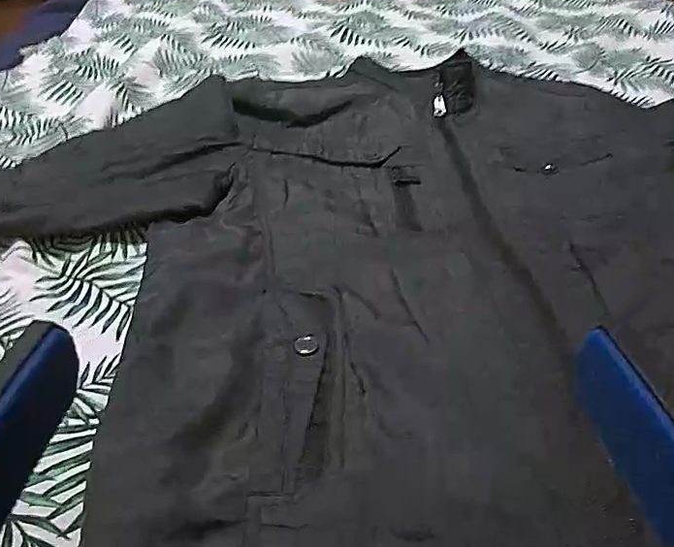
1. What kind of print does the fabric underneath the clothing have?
It has green palm-like leaves printed on a white background.
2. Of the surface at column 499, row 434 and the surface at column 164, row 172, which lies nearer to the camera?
the surface at column 499, row 434
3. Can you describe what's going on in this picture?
A dark jacket is spread out on a light, patterned cloth, with one sleeve stretching to the left. Two gripper fingers reach in from the left and right edges of the view, and nobody can be seen wearing the jacket.
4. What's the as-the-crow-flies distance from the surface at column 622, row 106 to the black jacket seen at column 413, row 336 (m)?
0.466 m
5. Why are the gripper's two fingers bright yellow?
The gripper's fingers aren't yellow; they are blue with dark edges.
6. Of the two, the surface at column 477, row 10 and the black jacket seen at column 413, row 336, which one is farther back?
the surface at column 477, row 10
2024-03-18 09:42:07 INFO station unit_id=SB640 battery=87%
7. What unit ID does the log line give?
SB640
